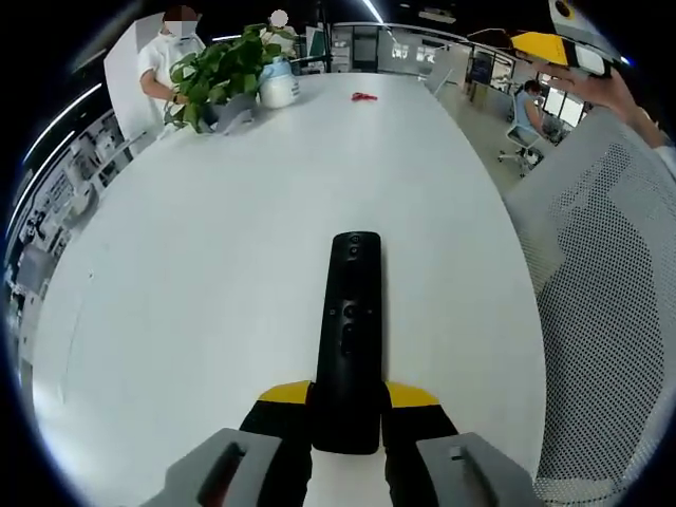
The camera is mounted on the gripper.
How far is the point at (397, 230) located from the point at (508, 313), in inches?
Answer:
around 4.7in
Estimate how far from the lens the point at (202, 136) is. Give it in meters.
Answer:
around 0.398m
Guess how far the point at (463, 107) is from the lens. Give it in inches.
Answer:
around 108.8in
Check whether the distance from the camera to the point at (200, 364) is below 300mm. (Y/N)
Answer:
Y
